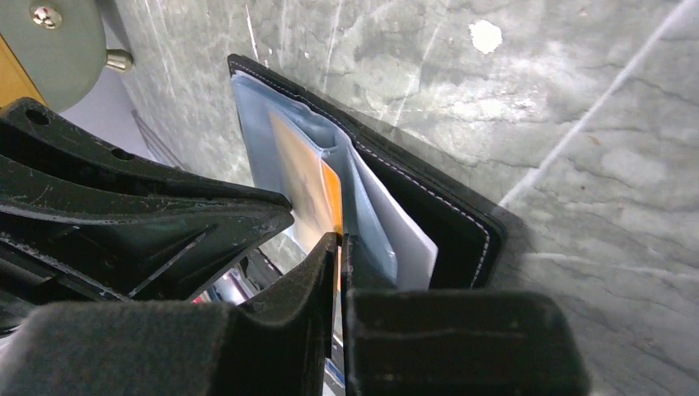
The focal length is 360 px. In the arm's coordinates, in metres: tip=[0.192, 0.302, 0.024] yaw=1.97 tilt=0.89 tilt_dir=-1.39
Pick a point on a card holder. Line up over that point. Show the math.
Card holder: at (466, 234)
Spot straight below the gripper: (370, 224)
Error right in the image ~ 0.048 m
Error up in the image ~ 0.036 m, after correcting for the viewing angle (in raw pixels, the point is below the landing spot)
Image right, in the arm's axes = (cos(yaw), sin(yaw)) = (cos(1.97), sin(1.97)) = (-0.389, 0.921)
Image up, in the arm's axes = (-sin(yaw), cos(yaw)) = (-0.921, -0.389)
Move = error right * image right + error up * image up = 0.048 * (-0.389, 0.921) + 0.036 * (-0.921, -0.389) = (-0.052, 0.030) m
Goal = tip + move = (0.192, 0.302) + (-0.052, 0.030) = (0.140, 0.332) m
Distance to move = sqrt((-0.052)**2 + 0.030**2) = 0.060 m
Lined up already (within 0.02 m)? 0.060 >= 0.02, so no
